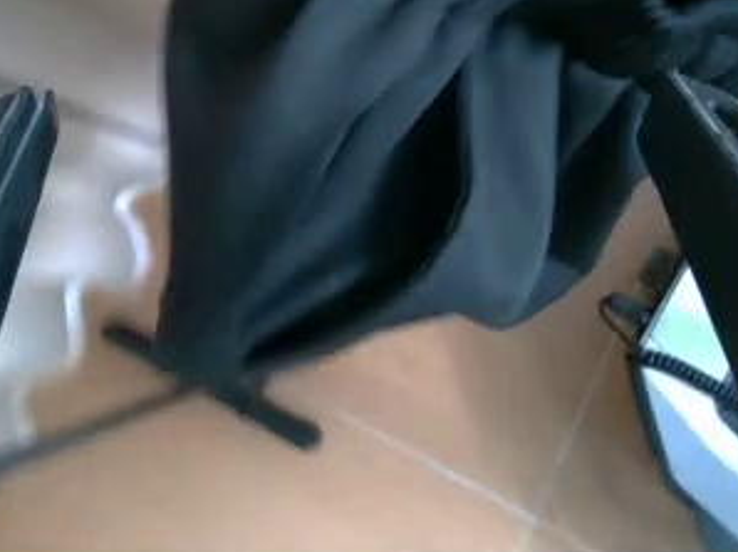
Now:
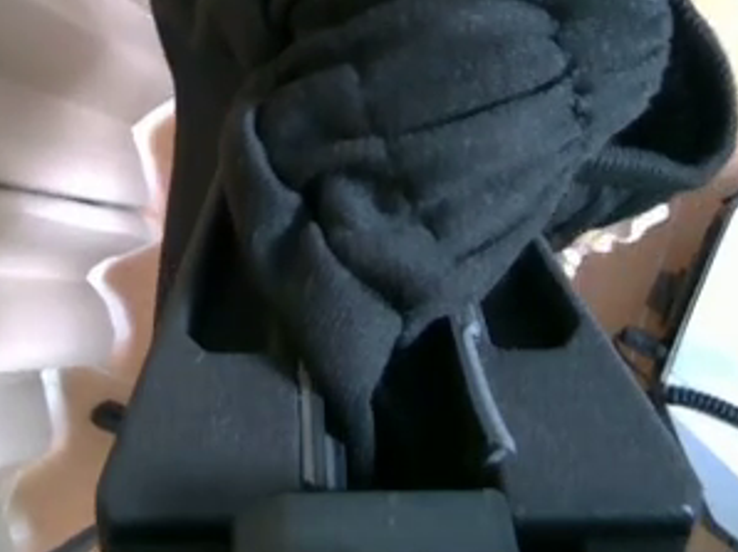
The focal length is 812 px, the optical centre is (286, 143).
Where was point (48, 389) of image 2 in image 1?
[68, 305]
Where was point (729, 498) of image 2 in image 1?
[691, 460]
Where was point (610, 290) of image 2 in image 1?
[608, 263]
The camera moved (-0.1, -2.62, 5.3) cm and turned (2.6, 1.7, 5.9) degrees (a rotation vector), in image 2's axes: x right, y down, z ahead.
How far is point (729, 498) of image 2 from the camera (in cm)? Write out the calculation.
Match in image 1: (691, 460)
Lens distortion: small
Corrected for the turn = (691, 460) rotated by (-2.6, -1.7, -5.9) degrees = (700, 455)
Disparity in y = 455 - 498 = -43 px
Pixels from centre = 455 - 143 = 312 px
Depth = (focal length * move down - pixels from centre * move ahead) / disparity = (812 * (-2.62) - 312 * 5.3) / (-43) = (-2127.44 - 1653.6) / (-43) = -3781.04 / (-43) = 87.9 cm
